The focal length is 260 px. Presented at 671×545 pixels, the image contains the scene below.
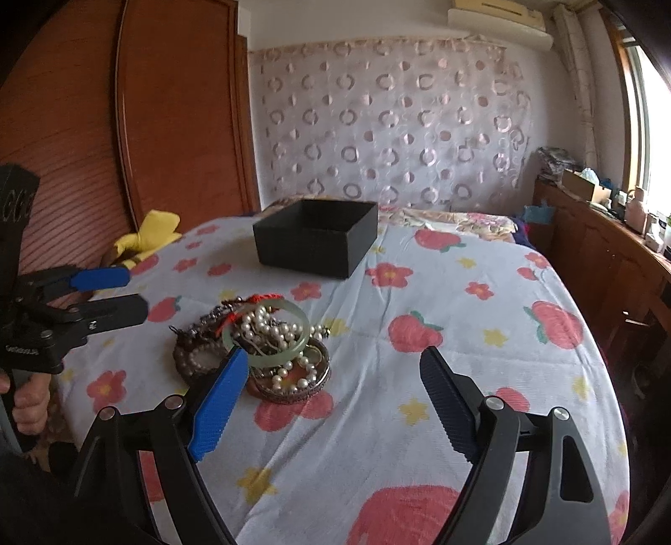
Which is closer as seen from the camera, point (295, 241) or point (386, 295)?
point (386, 295)

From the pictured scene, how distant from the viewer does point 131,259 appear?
0.593 meters

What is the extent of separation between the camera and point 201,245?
41.6cm

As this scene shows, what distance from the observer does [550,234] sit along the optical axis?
51.08 inches

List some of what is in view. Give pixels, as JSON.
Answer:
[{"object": "green bangle", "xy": [269, 336]}, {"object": "wooden wardrobe", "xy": [126, 126]}]

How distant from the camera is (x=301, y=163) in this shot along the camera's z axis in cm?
208.6

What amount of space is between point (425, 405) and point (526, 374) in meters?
0.095

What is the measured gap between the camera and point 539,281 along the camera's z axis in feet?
0.856

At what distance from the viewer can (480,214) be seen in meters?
1.212

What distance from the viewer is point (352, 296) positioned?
26.4cm

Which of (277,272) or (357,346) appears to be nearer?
(357,346)

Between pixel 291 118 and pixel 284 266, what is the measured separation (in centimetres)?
211.3

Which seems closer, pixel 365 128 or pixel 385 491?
pixel 385 491

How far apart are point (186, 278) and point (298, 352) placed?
0.229m

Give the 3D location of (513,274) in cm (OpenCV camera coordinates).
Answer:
(23.3, -1.0, 27.9)

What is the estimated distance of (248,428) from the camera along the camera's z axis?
0.144 meters

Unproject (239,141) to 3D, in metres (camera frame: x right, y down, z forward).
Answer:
(-0.512, -0.766, 1.179)

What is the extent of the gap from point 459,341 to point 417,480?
0.125m
